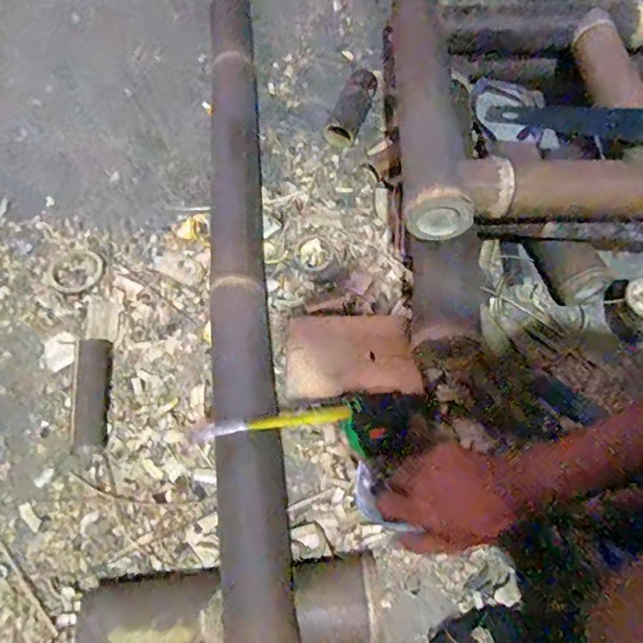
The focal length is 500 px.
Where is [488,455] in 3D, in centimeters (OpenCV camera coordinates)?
(20.7, 16.7, 61.8)

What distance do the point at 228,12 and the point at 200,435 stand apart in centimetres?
76.1

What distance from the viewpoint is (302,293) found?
71.7 cm

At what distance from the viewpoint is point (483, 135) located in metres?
0.80

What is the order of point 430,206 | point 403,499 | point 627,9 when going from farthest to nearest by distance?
point 627,9 → point 403,499 → point 430,206

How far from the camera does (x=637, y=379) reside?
653 mm

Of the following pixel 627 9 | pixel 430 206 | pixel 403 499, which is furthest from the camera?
pixel 627 9

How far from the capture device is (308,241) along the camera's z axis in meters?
0.73

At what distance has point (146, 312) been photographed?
0.70 m

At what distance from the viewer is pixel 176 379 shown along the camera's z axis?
67.3cm

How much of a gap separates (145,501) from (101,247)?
0.38 meters

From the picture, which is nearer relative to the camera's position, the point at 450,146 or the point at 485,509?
the point at 485,509

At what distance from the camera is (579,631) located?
53.5cm

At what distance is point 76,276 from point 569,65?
78.4 cm

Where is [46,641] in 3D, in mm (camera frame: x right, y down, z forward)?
(-294, 342, 533)

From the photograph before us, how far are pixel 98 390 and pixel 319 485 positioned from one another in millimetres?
310

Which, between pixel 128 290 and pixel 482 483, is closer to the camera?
pixel 482 483

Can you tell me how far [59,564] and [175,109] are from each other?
70.7cm

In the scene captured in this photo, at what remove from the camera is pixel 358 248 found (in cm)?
75.0

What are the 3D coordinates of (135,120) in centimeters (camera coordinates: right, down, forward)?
(-31.7, -34.2, 84.8)

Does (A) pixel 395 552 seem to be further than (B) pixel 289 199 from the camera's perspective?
No

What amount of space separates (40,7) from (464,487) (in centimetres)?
116.7

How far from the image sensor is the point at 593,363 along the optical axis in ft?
2.19
